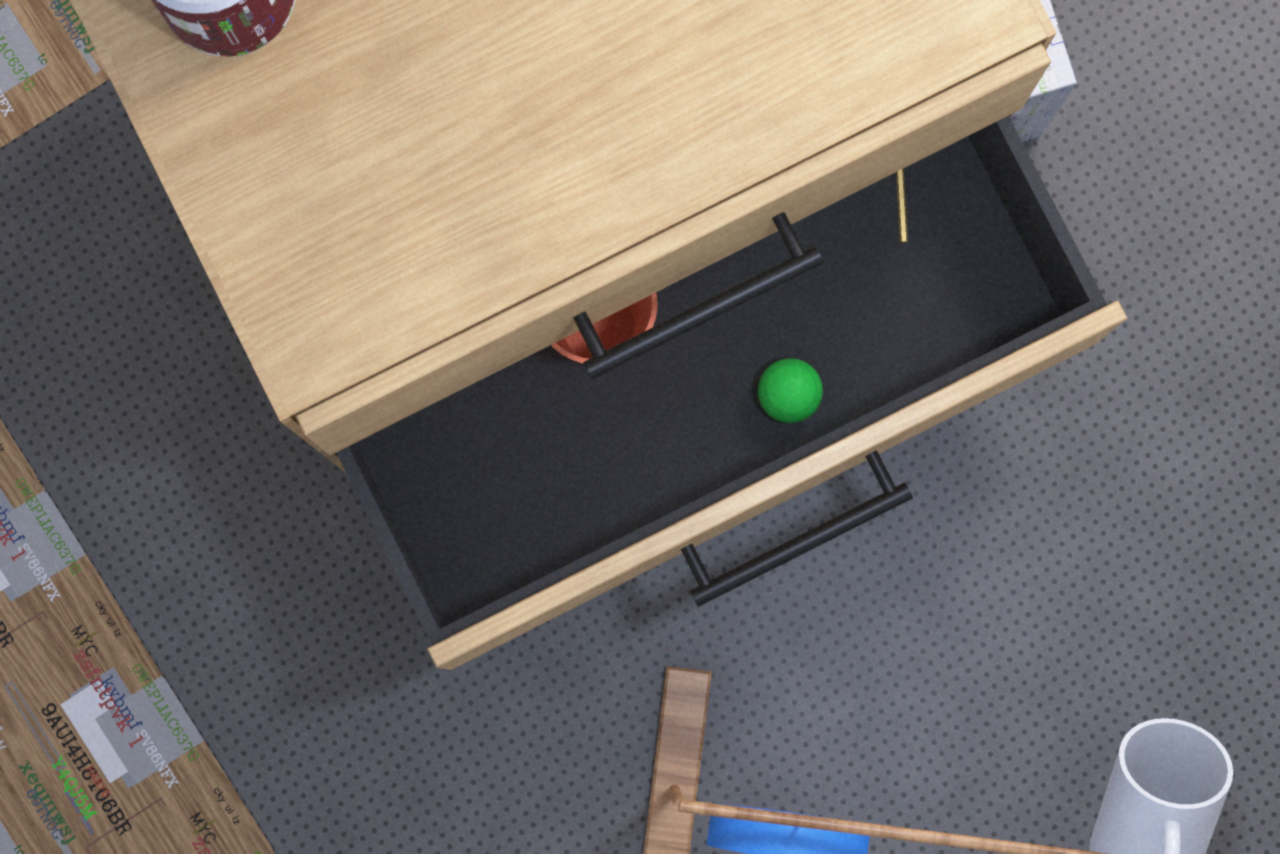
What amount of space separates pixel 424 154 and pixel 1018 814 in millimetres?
668

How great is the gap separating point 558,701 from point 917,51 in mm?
584

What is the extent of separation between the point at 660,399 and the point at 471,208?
30.4 cm

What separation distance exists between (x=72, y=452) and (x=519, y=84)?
1.815 feet

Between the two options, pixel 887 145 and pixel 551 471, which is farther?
pixel 551 471

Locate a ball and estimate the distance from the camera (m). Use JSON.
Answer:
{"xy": [790, 390], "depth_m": 1.844}

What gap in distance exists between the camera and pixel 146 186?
2046mm

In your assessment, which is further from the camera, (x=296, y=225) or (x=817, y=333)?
(x=817, y=333)

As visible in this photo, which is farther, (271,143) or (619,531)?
(619,531)

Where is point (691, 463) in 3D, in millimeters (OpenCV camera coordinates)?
(32, 23, 1880)

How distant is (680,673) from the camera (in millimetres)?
2003

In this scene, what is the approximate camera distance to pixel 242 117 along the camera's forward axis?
1.620 meters

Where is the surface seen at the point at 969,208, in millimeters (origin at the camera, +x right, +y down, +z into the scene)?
(206, -136, 1894)

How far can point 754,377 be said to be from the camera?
1.885m

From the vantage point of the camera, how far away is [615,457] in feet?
6.168

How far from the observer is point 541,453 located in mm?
1880

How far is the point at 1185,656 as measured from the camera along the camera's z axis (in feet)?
6.614

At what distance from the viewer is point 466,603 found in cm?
187.2
